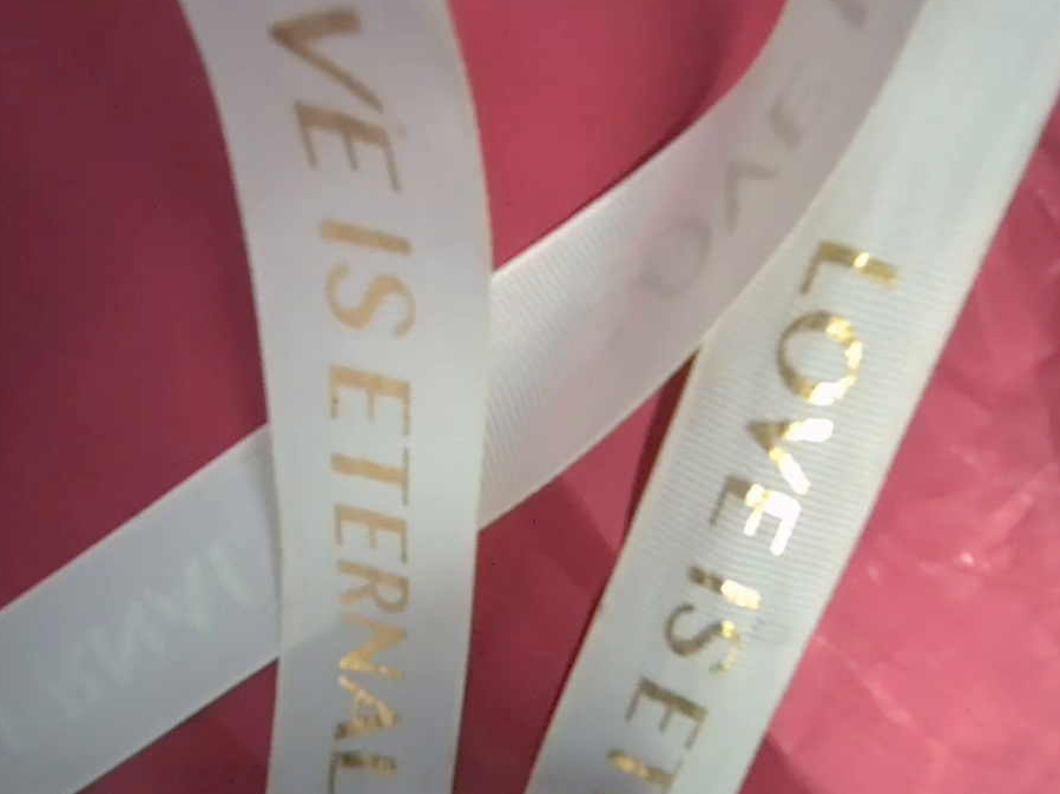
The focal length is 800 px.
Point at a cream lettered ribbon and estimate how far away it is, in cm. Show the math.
Location: (810, 372)
Opposite edges: (680, 403), (878, 489)
Span in pixels = sqrt((878 - 680)^2 + (489 - 403)^2) = 216 px
True span ≈ 2.4 cm
Depth = focal length * true span / span in pixels = 800 * 2.4 / 216 = 8.9 cm
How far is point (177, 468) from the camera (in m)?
0.11
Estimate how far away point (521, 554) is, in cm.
10.4
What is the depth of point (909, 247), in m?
0.08
